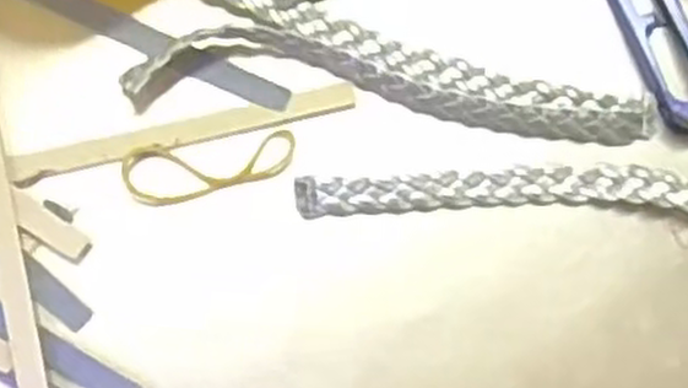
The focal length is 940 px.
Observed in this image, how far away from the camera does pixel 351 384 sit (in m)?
0.294

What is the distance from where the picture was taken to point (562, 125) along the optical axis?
0.307 m

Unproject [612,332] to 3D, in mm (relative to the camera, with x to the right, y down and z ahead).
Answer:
(88, 45, 305)

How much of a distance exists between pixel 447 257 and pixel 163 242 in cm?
9.0

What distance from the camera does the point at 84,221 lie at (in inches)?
11.69

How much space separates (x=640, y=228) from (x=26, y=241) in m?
0.196

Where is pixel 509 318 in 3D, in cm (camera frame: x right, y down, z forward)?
(5.3, 4.0, 30.2)

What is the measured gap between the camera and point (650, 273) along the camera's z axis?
0.308 m

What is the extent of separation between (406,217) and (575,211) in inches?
2.22

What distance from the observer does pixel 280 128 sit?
30.6cm

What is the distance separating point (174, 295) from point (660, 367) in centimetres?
15.8

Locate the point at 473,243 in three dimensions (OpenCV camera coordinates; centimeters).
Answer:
(4.2, 1.6, 30.4)

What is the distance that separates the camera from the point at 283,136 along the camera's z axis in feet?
1.001

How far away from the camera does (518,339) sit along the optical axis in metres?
0.301

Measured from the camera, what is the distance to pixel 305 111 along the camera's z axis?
30.7 centimetres

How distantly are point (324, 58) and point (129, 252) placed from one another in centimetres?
8.7

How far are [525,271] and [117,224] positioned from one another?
0.431 ft

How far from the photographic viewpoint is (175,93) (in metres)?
0.307
